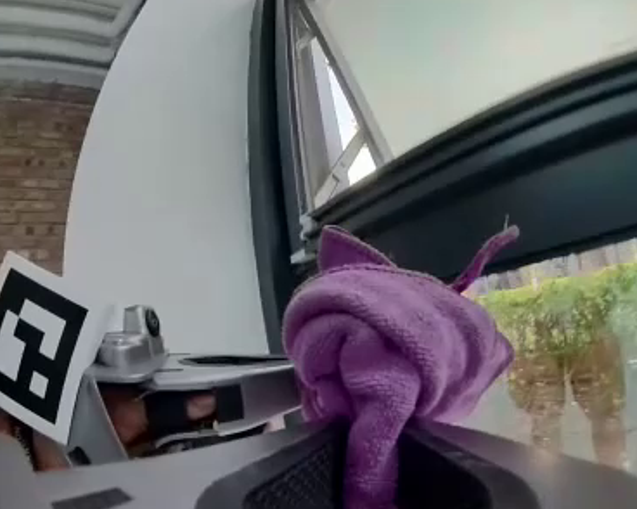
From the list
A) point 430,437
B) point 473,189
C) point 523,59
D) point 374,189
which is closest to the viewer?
point 430,437

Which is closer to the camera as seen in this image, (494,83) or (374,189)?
(374,189)

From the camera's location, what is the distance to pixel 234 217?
38.5cm

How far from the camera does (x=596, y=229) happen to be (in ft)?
0.378

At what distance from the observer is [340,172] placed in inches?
18.51

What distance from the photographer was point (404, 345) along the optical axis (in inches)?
3.17

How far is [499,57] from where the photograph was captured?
0.344m

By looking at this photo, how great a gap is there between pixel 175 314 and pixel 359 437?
29.2 centimetres

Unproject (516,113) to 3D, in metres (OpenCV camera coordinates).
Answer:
(0.141, -0.112, 0.151)

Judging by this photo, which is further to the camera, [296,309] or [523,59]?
[523,59]

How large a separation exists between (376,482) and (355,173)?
489 mm

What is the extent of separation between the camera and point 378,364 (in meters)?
0.082

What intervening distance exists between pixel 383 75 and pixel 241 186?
1.339ft

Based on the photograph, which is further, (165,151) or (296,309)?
(165,151)

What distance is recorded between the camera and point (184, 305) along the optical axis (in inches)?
12.24

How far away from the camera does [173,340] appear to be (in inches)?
11.46

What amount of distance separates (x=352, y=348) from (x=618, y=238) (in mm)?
191

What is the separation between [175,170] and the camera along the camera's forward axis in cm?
35.6

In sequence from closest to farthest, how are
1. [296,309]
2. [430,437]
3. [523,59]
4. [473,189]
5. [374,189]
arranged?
[430,437] < [296,309] < [473,189] < [374,189] < [523,59]

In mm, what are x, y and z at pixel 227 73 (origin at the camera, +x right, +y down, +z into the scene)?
(-183, -342, 458)

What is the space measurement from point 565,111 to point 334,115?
48.4cm

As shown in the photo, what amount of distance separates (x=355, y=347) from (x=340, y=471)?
0.169 feet

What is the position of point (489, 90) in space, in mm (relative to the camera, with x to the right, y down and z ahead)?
(286, -305, 370)
